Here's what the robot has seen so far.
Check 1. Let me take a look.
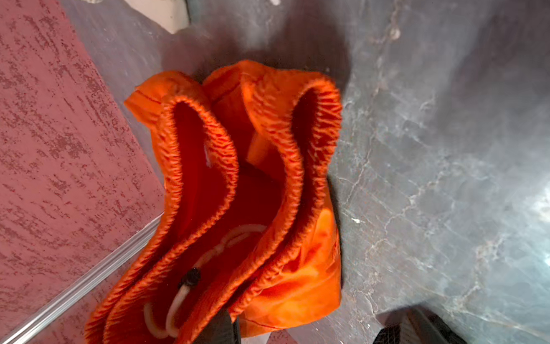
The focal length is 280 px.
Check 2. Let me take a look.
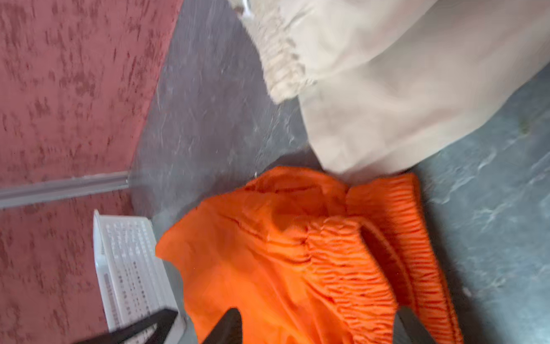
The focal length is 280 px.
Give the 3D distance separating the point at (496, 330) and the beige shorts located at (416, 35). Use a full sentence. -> The distance of the point at (496, 330) from the beige shorts located at (416, 35) is about 168 millimetres.
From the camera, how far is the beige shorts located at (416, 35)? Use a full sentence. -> Seen from the camera, the beige shorts located at (416, 35) lie at a depth of 149 millimetres.
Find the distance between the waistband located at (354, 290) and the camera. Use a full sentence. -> Relative to the camera, the waistband located at (354, 290) sits at a depth of 173 millimetres.
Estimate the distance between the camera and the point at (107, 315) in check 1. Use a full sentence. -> Relative to the camera, the point at (107, 315) in check 1 sits at a depth of 156 millimetres.
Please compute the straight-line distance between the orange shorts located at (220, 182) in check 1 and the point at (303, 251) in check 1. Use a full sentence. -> The straight-line distance between the orange shorts located at (220, 182) in check 1 and the point at (303, 251) in check 1 is 70 millimetres.
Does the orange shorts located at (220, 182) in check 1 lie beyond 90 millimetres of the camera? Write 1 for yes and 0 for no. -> 1
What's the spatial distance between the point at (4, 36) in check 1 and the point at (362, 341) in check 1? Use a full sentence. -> Taking depth into account, the point at (4, 36) in check 1 and the point at (362, 341) in check 1 are 644 millimetres apart.
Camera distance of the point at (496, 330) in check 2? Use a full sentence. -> Seen from the camera, the point at (496, 330) in check 2 lies at a depth of 151 millimetres.
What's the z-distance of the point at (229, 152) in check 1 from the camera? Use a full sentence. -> The range from the camera to the point at (229, 152) in check 1 is 158 millimetres.
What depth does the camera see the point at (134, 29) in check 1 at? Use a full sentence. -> The camera is separated from the point at (134, 29) in check 1 by 299 millimetres.
